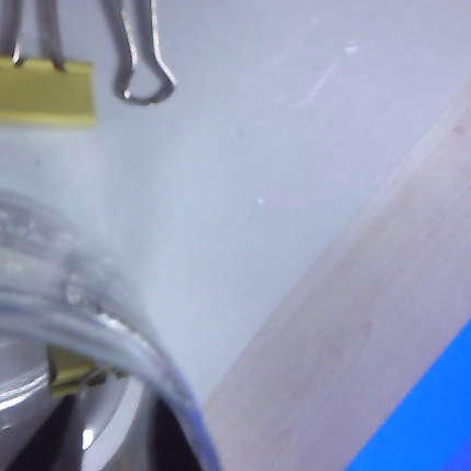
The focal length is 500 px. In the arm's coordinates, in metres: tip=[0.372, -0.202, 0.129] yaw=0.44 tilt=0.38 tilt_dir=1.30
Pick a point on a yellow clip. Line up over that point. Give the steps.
Yellow clip: pixel (72, 368)
Going straight down, the gripper lands at: (92, 311)
Gap right in the picture ≈ -0.005 m
Gap up in the picture ≈ -0.014 m
Picture right, in the arm's axes = (cos(yaw), sin(yaw)) = (cos(0.44), sin(0.44)) = (0.905, 0.426)
Picture up, in the arm's axes = (-sin(yaw), cos(yaw)) = (-0.426, 0.905)
Move = gap right * picture right + gap up * picture up = -0.005 * (0.905, 0.426) + (-0.014) * (-0.426, 0.905) = (0.001, -0.015) m
Target = tip + move = (0.372, -0.202) + (0.001, -0.015) = (0.373, -0.217) m
Distance to move = sqrt(0.001^2 + (-0.015)^2) = 0.015 m
Already lined up (within 0.02 m)? 0.015 < 0.02, so yes
